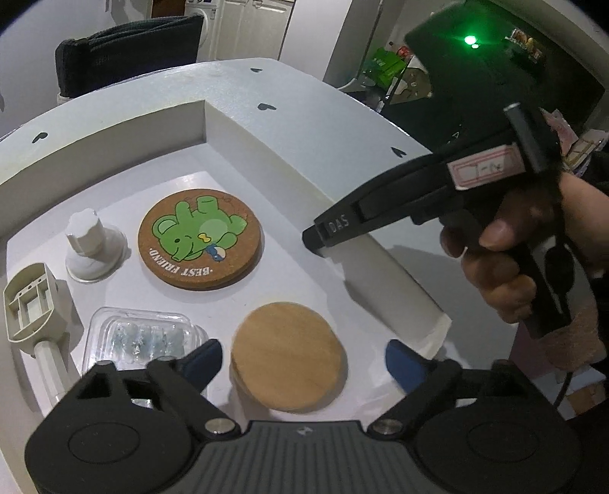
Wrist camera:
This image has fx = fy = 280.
The estimated depth of the box near (236, 125) from the camera is 23 centimetres.
From the look of it, the spot at pixel (172, 132) is 25 centimetres from the camera.
Seen from the camera, of the spot at pixel (201, 129) and the spot at pixel (117, 277) the further one is the spot at pixel (201, 129).
The distance from the camera to the spot at pixel (227, 166) is 26 centimetres.
The distance from the camera to the spot at pixel (408, 360) is 11 centimetres.
Looking through the camera, the spot at pixel (294, 465) is about 5 centimetres away.
In camera coordinates, the spot at pixel (268, 452) has a depth of 5 centimetres.
Between the box near (236, 125) and the spot at pixel (294, 465), the distance is 27 centimetres.
